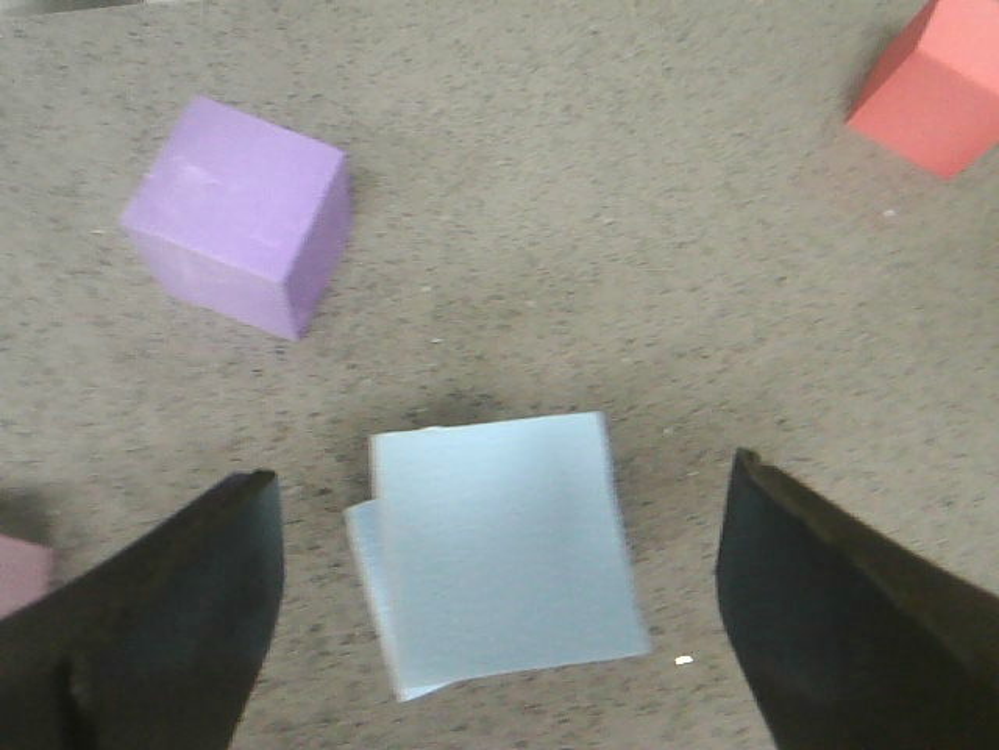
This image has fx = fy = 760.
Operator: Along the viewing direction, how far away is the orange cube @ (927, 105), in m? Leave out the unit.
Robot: 0.380
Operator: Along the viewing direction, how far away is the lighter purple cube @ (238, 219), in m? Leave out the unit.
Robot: 0.270
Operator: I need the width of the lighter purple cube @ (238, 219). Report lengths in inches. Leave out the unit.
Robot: 3.2
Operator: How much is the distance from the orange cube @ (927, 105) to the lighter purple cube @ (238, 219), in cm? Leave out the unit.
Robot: 33.0
